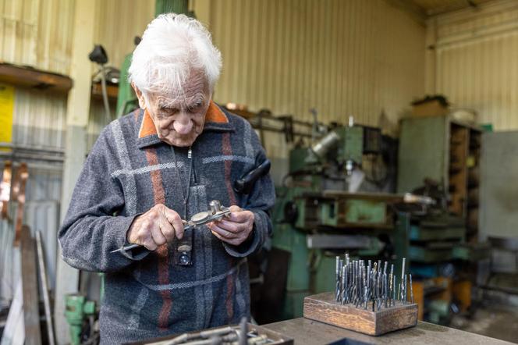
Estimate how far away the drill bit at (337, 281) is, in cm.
100.7
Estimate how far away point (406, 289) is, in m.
1.010
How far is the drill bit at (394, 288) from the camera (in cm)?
102.2
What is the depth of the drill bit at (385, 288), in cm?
98.8
